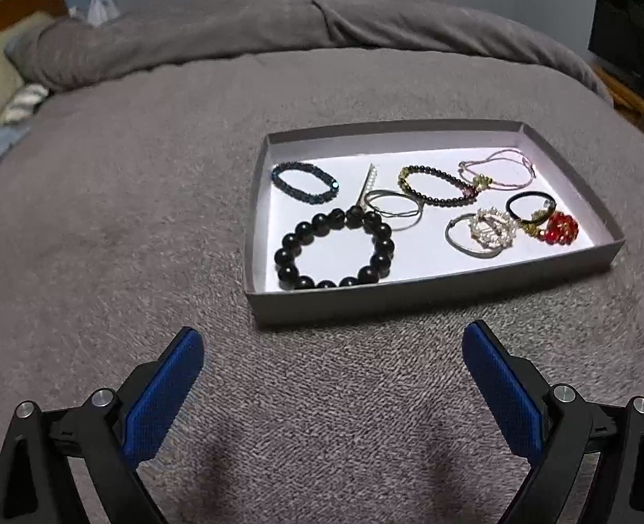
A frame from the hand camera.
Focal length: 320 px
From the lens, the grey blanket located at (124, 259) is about 247 millimeters away.
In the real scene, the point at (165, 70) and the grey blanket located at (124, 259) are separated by 623 millimeters, point to point.
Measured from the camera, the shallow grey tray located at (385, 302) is 186 millimeters away.
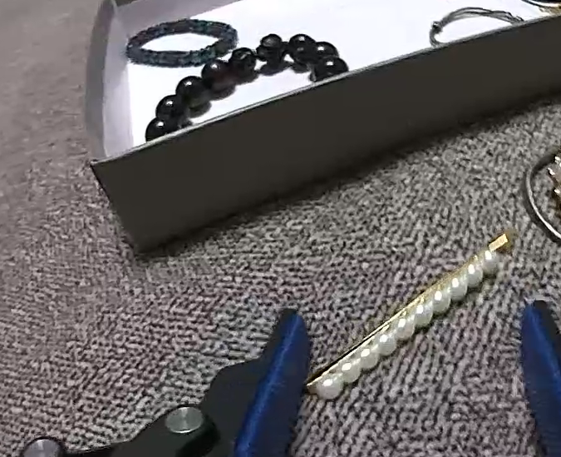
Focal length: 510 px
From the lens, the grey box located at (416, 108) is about 155 millimeters away.
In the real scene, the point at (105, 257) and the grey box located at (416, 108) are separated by 113 millimeters, point to point.
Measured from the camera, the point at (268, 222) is 156 millimeters away.
